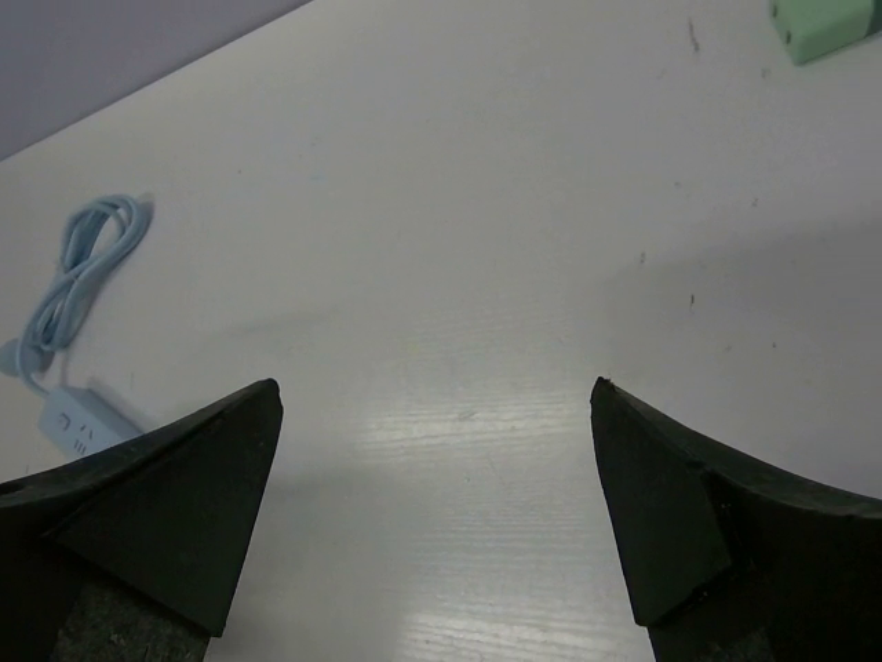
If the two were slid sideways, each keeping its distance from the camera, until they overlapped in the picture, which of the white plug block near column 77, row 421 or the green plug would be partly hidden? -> the white plug block
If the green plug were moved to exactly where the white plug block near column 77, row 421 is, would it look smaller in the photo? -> yes
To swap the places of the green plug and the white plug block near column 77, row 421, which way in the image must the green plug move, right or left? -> left
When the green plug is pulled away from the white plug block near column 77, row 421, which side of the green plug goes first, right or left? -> right
